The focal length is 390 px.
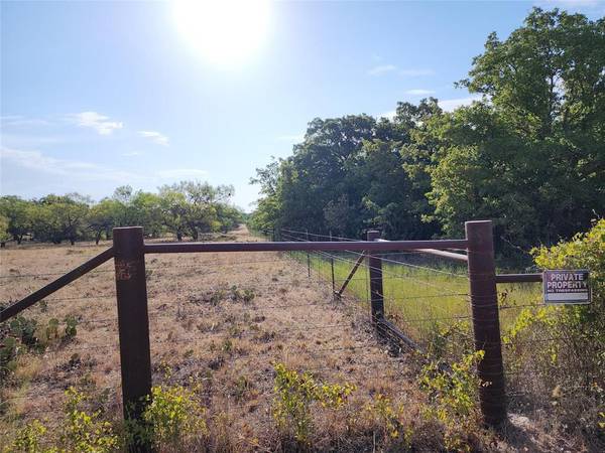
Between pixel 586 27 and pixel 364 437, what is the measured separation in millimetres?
19374

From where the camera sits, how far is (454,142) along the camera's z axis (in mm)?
17734

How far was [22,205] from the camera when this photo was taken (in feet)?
206

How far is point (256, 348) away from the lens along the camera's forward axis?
567 cm

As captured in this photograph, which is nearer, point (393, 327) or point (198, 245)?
point (198, 245)

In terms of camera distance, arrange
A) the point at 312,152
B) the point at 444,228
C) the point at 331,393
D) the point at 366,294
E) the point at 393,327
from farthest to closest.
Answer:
the point at 312,152 → the point at 444,228 → the point at 366,294 → the point at 393,327 → the point at 331,393

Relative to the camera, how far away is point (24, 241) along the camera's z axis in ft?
204

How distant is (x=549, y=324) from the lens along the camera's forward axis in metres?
3.00

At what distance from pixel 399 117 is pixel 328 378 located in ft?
94.3

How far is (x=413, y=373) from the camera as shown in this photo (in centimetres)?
420

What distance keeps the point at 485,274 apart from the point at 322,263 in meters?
11.5

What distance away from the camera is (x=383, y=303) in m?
6.20

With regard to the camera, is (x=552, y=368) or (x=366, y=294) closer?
(x=552, y=368)

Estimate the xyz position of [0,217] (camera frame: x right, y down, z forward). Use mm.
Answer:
(-37294, -1058, 48500)

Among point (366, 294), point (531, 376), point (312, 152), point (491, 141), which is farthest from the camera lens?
point (312, 152)

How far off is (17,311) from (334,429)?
232cm

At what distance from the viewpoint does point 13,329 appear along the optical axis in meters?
6.55

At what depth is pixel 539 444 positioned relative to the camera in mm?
2658

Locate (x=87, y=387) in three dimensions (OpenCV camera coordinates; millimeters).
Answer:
(-2437, 1820, 4445)

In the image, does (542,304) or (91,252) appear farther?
(91,252)

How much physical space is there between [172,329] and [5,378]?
2.53 metres

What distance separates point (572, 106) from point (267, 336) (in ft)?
57.0

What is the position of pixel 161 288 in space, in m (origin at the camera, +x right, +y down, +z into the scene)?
(-4.35, 1.92, 12.13)
